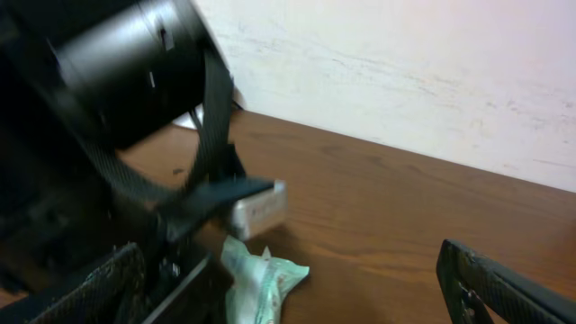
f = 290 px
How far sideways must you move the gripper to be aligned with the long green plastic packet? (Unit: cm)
1.6 cm to the left
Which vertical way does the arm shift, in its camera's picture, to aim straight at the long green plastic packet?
Down
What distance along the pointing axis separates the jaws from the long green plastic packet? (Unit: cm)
11.0 cm
